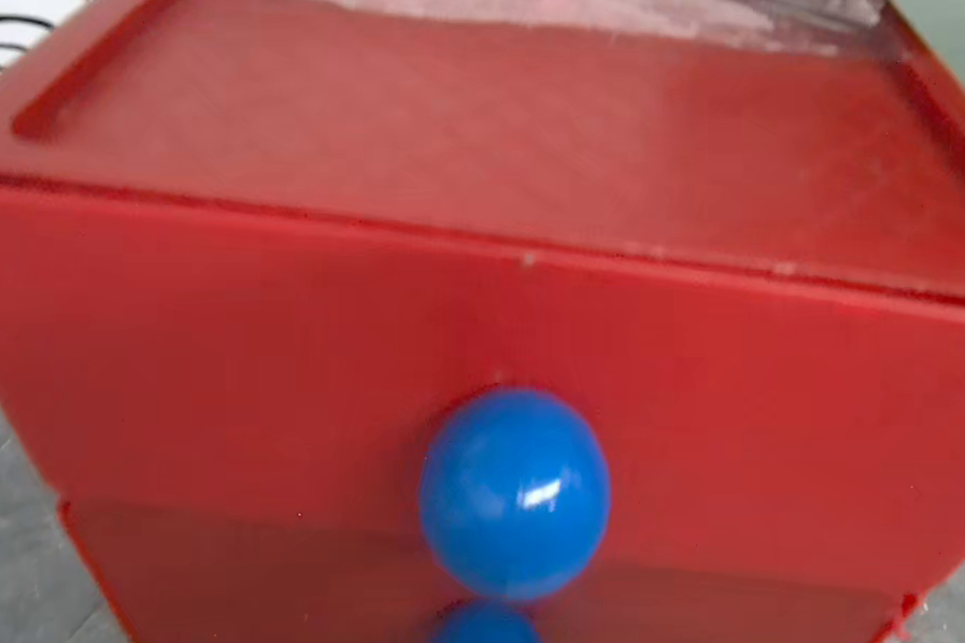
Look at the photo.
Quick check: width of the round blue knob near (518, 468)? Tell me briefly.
About 29 mm.
